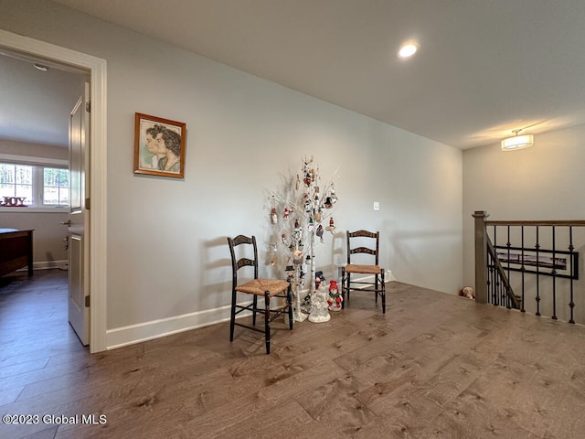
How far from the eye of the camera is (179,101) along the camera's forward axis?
2.10 metres

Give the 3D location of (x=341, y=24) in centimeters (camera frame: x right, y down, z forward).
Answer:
(38, -152, 180)

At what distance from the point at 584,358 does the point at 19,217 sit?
8114 millimetres

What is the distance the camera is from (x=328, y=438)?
1062 mm

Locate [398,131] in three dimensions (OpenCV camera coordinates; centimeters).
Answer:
(180, -149, 392)

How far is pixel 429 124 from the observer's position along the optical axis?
147 inches

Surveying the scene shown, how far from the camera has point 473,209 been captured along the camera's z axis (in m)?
4.87

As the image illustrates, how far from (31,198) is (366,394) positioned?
6.90 metres

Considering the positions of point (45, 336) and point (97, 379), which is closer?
point (97, 379)

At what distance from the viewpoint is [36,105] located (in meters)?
3.13

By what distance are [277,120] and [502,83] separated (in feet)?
8.27

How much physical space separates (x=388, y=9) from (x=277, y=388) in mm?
2649

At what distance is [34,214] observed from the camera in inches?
185

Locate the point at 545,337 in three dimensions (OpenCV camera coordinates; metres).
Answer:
(2.20, 1.02, 2.02)

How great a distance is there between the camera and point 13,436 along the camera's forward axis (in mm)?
1066

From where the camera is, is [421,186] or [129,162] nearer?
[129,162]

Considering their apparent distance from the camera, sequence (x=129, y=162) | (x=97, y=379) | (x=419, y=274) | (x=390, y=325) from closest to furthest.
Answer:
1. (x=97, y=379)
2. (x=129, y=162)
3. (x=390, y=325)
4. (x=419, y=274)

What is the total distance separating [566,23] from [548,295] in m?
4.27

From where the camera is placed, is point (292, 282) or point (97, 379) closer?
point (97, 379)

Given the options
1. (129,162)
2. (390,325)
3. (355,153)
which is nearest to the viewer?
(129,162)

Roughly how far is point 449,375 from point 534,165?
181 inches

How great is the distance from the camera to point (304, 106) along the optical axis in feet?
9.49

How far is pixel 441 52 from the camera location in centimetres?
208
